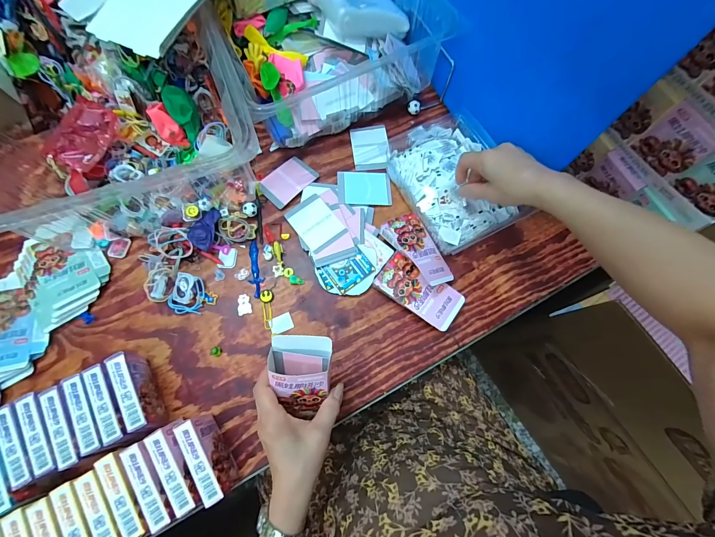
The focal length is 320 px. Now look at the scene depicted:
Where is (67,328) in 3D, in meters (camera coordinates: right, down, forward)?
(-0.423, 0.088, 0.474)

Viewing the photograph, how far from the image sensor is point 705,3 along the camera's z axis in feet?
0.87

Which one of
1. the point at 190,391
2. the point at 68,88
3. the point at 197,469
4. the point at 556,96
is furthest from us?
the point at 68,88

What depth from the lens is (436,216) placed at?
1.651 feet

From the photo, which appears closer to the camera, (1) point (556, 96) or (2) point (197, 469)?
(2) point (197, 469)

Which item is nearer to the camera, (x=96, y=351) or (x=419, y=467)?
(x=419, y=467)

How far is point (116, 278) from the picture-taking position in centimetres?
49.7

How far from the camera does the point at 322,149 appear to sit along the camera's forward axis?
574 millimetres

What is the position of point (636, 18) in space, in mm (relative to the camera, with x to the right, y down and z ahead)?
(269, -242, 314)

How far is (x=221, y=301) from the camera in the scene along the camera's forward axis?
19.22 inches

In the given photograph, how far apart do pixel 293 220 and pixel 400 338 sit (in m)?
0.25

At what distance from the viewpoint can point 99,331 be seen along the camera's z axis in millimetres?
474

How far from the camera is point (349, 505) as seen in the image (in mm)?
369

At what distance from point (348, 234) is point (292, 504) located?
343 millimetres

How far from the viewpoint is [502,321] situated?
0.48 metres

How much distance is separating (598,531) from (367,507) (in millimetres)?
228

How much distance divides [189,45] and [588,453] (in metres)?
1.15

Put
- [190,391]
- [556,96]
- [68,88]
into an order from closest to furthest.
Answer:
1. [556,96]
2. [190,391]
3. [68,88]

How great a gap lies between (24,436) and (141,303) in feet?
0.63

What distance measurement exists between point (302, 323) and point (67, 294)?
33.9cm

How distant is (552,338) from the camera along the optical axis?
0.65 meters

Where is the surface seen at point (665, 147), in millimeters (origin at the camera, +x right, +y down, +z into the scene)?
(389, -152, 411)

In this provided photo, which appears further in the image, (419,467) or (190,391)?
(190,391)
